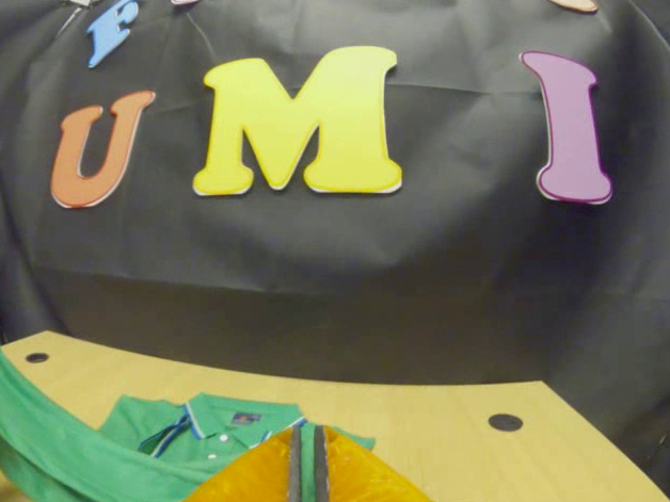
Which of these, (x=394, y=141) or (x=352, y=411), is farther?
(x=394, y=141)

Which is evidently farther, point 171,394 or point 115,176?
point 115,176

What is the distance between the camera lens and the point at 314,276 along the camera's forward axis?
0.51m

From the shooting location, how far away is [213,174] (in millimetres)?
543

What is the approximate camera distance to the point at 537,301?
18.91 inches

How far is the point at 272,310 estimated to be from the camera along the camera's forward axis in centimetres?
52.7

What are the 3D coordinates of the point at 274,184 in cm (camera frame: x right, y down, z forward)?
(-9.4, -12.1, 52.9)

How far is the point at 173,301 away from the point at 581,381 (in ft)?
2.52

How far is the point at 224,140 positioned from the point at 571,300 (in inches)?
26.29

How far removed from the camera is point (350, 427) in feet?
1.32

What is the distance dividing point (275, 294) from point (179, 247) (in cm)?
19.3

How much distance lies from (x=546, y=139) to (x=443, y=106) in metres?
0.18

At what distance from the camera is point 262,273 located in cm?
52.2

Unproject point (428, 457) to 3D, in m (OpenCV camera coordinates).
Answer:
(0.119, 0.280, 0.331)

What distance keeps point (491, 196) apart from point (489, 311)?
0.662 ft

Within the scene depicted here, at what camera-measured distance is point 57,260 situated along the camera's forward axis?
0.57m

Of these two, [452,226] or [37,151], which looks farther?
[37,151]

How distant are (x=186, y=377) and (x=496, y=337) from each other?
0.53m

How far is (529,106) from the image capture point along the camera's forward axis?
1.463 ft

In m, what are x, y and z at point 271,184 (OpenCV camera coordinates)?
(-0.100, -0.121, 0.530)

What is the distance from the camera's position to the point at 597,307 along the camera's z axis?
457mm
